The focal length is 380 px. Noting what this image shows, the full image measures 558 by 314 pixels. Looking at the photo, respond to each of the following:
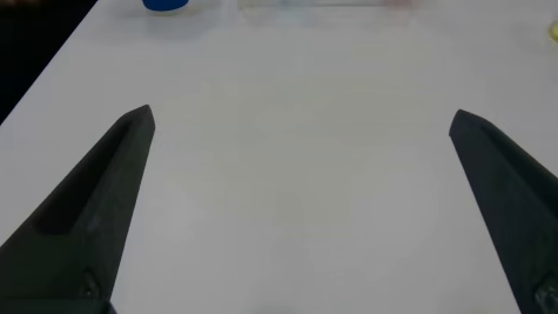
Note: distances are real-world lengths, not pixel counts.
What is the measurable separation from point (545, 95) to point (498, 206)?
1.114ft

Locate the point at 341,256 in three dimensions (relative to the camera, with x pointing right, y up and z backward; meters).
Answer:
(0.041, -0.065, -0.253)

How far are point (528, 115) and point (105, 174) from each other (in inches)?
14.75

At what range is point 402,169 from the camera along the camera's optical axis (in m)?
0.304

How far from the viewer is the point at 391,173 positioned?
0.301 m

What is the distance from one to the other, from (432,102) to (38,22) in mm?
729

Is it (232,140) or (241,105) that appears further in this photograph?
(241,105)

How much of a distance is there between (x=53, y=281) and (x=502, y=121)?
37.0cm

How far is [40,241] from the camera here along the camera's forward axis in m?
0.077

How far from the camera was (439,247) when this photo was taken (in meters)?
0.258

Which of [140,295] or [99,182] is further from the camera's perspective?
[140,295]

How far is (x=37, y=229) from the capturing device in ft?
0.259

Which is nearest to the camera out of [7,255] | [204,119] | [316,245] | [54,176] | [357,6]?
[7,255]

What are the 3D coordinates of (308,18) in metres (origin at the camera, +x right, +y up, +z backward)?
(0.037, 0.175, -0.470)

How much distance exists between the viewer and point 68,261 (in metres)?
0.075

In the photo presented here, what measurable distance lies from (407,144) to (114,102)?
27.1cm

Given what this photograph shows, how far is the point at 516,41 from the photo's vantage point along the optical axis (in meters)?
0.438

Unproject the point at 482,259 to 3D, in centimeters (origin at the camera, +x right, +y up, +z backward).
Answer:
(13.2, -6.6, -25.3)

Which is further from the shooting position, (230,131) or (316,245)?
(230,131)

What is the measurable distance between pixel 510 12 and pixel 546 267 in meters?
0.515

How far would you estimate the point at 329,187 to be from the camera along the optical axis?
291 millimetres

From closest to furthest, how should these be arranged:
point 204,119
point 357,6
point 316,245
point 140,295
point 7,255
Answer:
point 7,255, point 140,295, point 316,245, point 204,119, point 357,6

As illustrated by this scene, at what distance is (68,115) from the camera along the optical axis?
34.2cm
